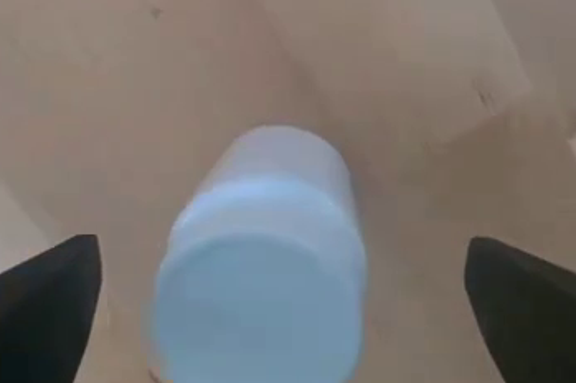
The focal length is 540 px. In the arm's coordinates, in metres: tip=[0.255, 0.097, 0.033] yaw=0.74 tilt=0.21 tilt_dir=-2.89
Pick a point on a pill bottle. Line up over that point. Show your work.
Pill bottle: pixel (264, 274)
Where the gripper would land: (289, 266)
Error right in the image ≈ -0.002 m
Error up in the image ≈ 0.008 m
Image right, in the arm's axes = (cos(yaw), sin(yaw)) = (cos(0.74), sin(0.74)) = (0.738, 0.674)
Image up, in the arm's axes = (-sin(yaw), cos(yaw)) = (-0.674, 0.738)
Move = error right × image right + error up × image up = -0.002 × (0.738, 0.674) + 0.008 × (-0.674, 0.738) = (-0.007, 0.005) m
Goal = tip + move = (0.255, 0.097) + (-0.007, 0.005) = (0.248, 0.102) m
Length of the move = √((-0.007)² + 0.005²) = 0.009 m
Lined up to begin with (within 0.02 m)? 0.009 < 0.02, so yes
